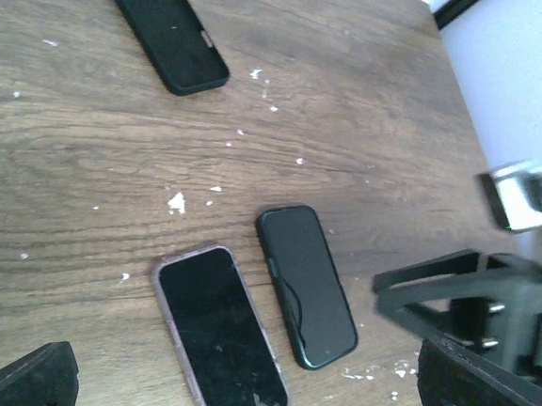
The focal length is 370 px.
Camera distance of the phone case located at 187,61? Answer in a sentence. The camera depth at the phone case located at 187,61 is 0.364m.
Across and up/down, how far is the phone case located at 187,61 from where the TCP is pointing? Answer in a sentence. The end effector points straight at the phone case located at 187,61 after shifting 0.057m left and 0.069m up.
